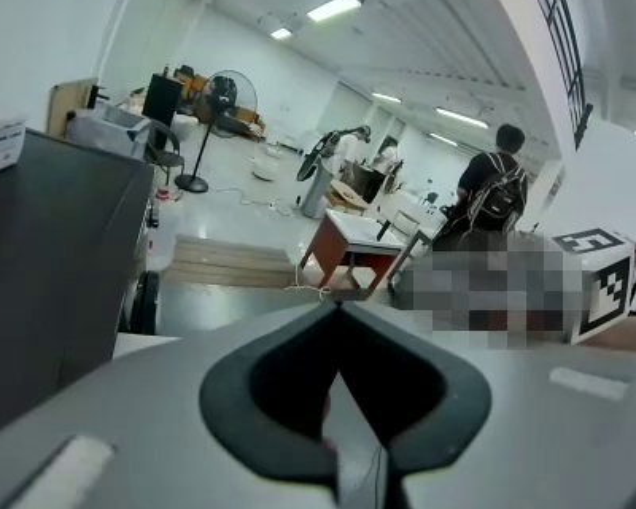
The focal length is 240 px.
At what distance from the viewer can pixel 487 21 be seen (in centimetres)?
115.2

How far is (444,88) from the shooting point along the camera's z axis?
283.9 centimetres

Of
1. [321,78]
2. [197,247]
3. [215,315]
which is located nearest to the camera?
[215,315]

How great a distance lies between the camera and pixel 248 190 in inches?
126.14

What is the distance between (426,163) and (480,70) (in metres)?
2.681

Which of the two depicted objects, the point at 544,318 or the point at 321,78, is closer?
the point at 544,318

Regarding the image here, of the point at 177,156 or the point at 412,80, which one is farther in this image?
the point at 412,80

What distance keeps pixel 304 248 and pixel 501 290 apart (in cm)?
249.3

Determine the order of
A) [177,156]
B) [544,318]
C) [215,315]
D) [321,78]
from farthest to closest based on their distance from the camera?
1. [321,78]
2. [177,156]
3. [215,315]
4. [544,318]

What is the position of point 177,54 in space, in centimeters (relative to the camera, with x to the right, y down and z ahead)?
(-291.6, -370.6, 331.1)

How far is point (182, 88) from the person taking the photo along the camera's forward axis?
7.115ft

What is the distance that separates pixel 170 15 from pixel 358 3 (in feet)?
9.644

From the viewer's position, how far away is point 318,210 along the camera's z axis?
3351 millimetres

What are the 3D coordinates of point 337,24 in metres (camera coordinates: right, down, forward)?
(0.261, -3.462, 2.583)

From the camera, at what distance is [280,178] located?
13.342 feet

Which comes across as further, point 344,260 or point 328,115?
point 328,115

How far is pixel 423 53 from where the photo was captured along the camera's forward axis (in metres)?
2.382

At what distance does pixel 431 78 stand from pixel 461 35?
156.4 centimetres

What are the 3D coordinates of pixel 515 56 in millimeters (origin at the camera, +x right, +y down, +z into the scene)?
(1634, -1502, 1139)

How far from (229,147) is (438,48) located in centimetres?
395.8

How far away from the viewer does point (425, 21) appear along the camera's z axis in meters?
1.640

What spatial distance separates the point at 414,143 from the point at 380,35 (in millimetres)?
2604

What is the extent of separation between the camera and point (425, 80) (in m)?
3.077
